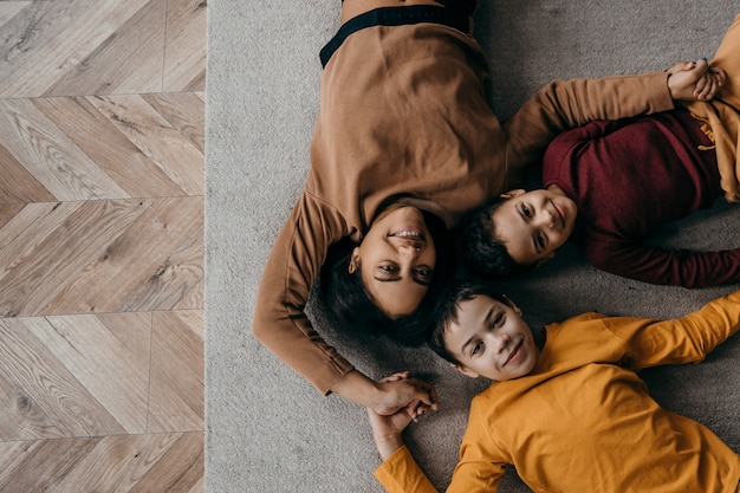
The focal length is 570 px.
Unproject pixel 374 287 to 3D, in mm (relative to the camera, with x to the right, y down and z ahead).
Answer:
(6, 60, 823)

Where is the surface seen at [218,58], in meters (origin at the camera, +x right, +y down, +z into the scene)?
(-0.29, -0.36, 1.09)

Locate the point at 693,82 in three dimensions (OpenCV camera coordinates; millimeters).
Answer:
(505, -257, 885)

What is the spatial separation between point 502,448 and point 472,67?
0.63m

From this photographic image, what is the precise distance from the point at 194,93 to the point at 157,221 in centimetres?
26

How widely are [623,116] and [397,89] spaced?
375 millimetres

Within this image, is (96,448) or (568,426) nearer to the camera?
(568,426)

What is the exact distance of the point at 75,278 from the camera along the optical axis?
107 centimetres

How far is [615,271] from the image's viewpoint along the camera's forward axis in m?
0.94

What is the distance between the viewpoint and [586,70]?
103cm

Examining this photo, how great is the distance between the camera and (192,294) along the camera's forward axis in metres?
1.06

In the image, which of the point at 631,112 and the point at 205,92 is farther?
the point at 205,92

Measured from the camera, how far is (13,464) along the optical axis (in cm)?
102

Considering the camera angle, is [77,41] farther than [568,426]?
Yes

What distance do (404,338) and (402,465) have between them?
0.21 m

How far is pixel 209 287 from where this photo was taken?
1.03 metres

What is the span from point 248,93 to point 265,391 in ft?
1.81

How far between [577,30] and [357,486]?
90cm

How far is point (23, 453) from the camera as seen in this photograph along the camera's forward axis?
103 cm

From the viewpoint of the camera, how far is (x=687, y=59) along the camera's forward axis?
1.01m

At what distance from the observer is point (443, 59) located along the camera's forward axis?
926mm
